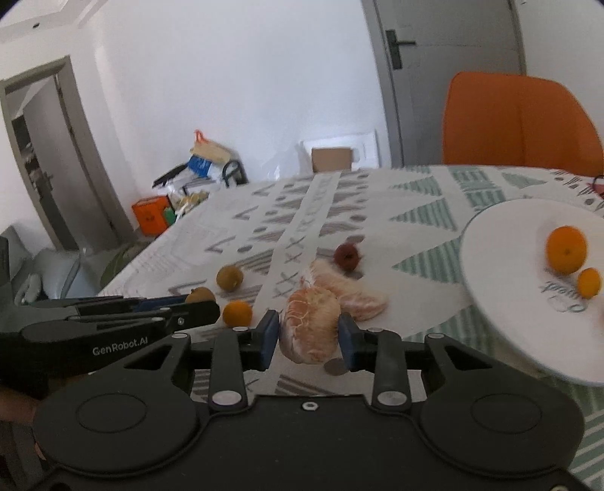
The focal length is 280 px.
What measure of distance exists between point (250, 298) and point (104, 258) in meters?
2.858

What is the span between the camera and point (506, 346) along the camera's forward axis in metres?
0.149

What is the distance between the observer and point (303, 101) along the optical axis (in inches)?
59.39

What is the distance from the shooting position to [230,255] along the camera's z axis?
0.321 metres

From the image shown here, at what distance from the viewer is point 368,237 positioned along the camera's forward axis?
290mm

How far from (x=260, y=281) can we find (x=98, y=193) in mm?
2764

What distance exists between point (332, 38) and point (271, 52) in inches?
14.70

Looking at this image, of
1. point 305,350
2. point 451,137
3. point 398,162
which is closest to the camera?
point 305,350

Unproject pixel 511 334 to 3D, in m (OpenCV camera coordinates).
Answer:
(0.111, 0.046, 0.121)

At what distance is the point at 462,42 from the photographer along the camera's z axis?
1.026m

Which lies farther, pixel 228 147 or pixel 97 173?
pixel 97 173

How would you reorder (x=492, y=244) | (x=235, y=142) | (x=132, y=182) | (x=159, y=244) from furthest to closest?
(x=132, y=182) > (x=235, y=142) > (x=159, y=244) > (x=492, y=244)

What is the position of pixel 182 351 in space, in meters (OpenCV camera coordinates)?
(-0.039, 0.031, 0.077)

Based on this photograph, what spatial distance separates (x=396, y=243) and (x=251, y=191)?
31.7 cm

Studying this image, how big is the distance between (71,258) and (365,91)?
6.216 ft

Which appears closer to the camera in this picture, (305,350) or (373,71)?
(305,350)

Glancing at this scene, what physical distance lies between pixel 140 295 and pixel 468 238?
35.4 centimetres

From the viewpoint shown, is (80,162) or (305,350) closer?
(305,350)

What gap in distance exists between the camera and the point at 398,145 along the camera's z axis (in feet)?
4.925

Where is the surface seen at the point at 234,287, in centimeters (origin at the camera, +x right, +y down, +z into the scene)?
(-7.3, 3.6, 26.7)

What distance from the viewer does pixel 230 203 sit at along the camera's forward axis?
1.564ft

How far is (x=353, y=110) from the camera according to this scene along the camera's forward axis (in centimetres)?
146.8

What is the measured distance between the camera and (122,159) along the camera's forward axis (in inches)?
83.48
